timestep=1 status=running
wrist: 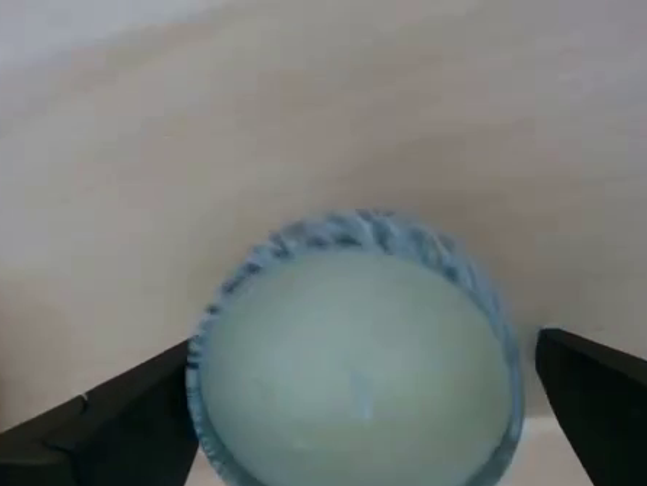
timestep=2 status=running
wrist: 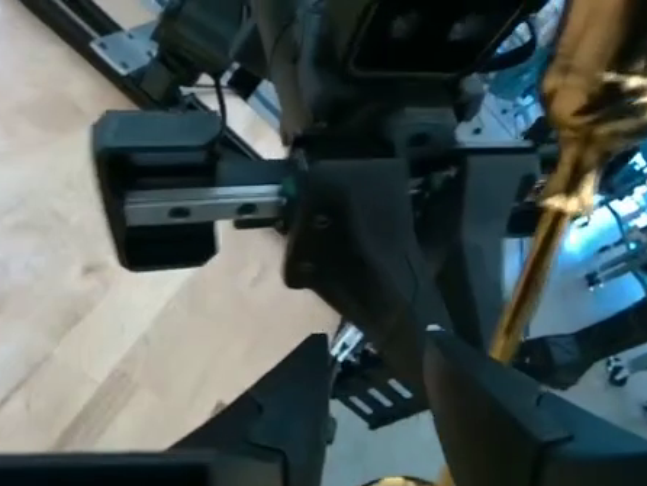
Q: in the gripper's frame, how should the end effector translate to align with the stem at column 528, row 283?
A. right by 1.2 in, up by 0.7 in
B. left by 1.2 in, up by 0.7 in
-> A
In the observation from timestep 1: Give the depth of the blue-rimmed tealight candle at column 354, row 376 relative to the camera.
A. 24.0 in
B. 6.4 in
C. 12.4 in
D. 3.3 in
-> D
